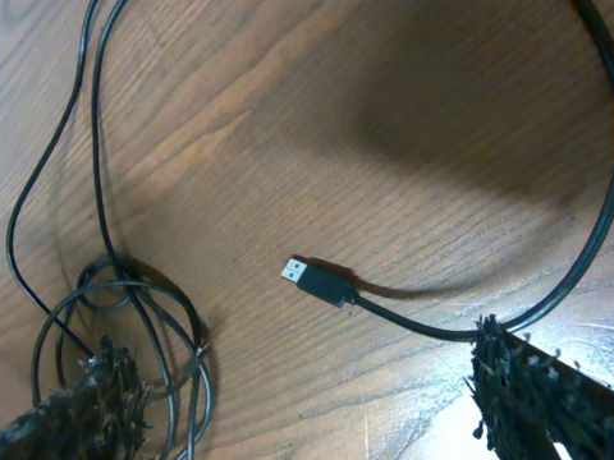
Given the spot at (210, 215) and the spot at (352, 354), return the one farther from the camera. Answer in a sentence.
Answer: The spot at (210, 215) is more distant.
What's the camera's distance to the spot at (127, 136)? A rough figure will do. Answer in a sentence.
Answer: It's roughly 0.29 metres from the lens.
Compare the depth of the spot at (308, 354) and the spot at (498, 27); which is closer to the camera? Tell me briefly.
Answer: The spot at (498, 27), by the look of it.
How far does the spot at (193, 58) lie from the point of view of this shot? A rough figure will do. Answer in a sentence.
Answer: Its depth is about 0.26 metres.
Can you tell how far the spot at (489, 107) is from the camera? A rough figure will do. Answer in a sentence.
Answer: I'd say 0.19 metres.
